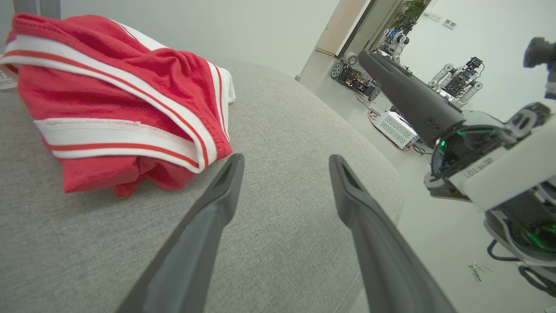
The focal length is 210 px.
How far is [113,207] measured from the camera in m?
0.15

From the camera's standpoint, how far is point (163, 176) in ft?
0.54

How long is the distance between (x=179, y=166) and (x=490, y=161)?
18.5 cm

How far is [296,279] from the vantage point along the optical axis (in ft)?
0.61

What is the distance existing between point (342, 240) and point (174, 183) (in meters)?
0.20

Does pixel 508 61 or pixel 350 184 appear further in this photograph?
pixel 508 61

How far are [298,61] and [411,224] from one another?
1.02 meters

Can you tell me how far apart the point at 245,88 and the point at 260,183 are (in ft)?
0.71

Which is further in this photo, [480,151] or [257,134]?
[257,134]

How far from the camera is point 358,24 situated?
3879mm

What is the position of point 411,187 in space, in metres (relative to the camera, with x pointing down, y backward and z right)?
(0.250, -1.381, 0.881)

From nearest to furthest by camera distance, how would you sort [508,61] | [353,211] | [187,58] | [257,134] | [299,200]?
[353,211], [187,58], [299,200], [257,134], [508,61]

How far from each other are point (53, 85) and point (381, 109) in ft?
9.54

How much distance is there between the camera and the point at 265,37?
0.87 m

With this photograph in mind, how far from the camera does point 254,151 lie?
0.26 meters

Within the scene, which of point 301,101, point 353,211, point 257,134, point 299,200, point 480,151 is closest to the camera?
point 353,211

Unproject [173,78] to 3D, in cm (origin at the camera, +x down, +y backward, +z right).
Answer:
(-5.5, -16.3, -8.1)

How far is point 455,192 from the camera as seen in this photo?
0.13 meters

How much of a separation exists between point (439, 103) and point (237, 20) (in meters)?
0.79

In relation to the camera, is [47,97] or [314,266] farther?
[314,266]

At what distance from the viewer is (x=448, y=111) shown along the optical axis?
0.12m

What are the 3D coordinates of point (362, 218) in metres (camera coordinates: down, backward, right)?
(0.024, -0.073, 0.029)

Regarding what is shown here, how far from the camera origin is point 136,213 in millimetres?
151
